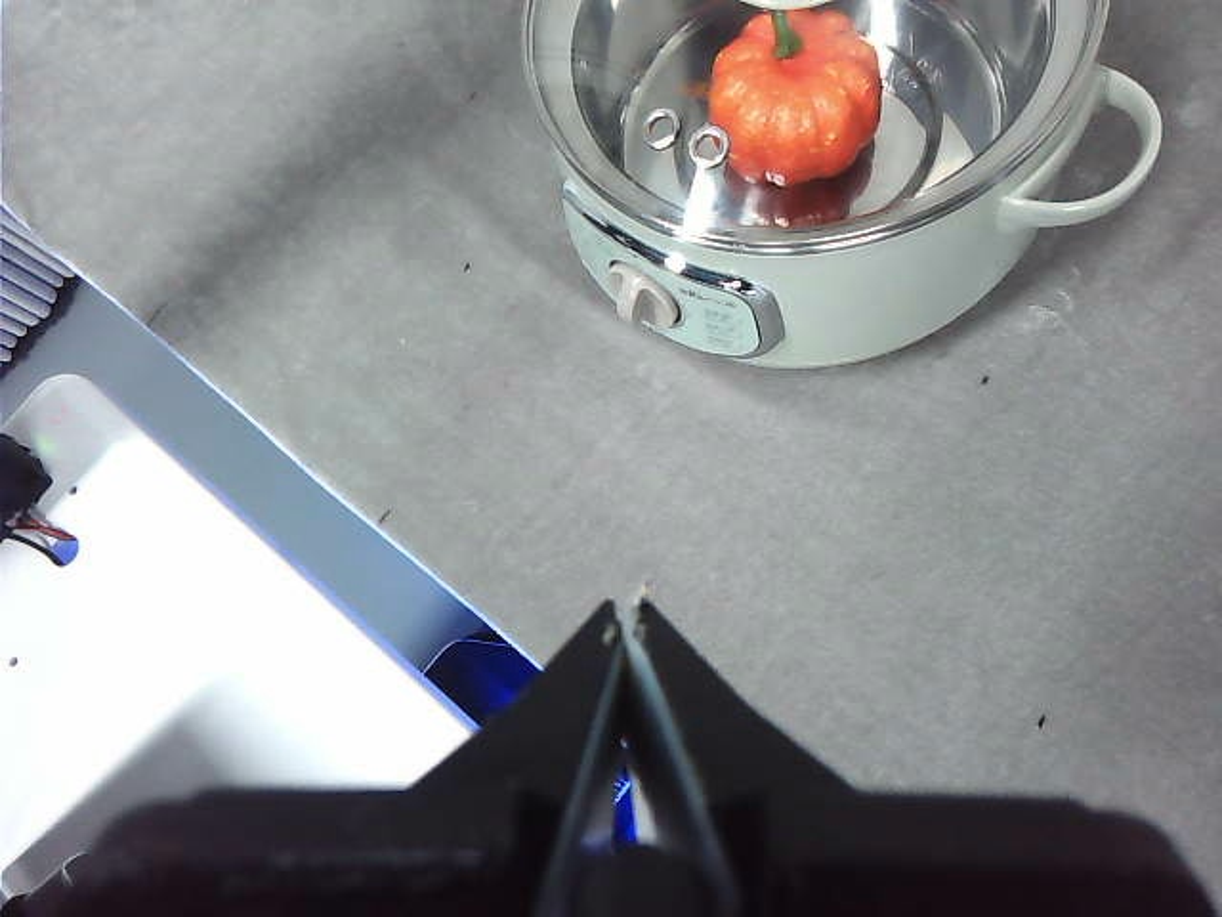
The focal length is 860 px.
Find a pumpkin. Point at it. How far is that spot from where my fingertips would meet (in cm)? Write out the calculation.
Where the fingertips would meet: pixel (625, 622), depth ≈ 13.4 cm
Pumpkin: pixel (797, 100), depth ≈ 39.2 cm
Forward = object depth − fingertip depth = 39.2 − 13.4 = 25.8 cm
Right of the fingertips ≈ 7.8 cm
Down from the fingertips ≈ -18.7 cm
Distance = √(forward² + right² + down²) = √(25.8² + 7.8² + (-18.7)²) = 32.8 cm
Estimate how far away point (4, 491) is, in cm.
51.0
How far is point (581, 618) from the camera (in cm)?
44.3
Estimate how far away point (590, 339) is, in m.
0.489
